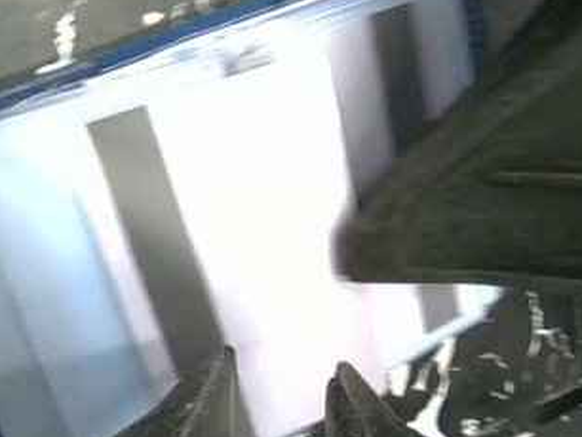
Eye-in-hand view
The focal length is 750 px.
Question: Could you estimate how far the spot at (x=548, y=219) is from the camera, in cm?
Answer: Roughly 15.1 cm from the viewpoint.

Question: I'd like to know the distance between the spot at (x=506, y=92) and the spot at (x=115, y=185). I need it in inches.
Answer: ~3.0 in

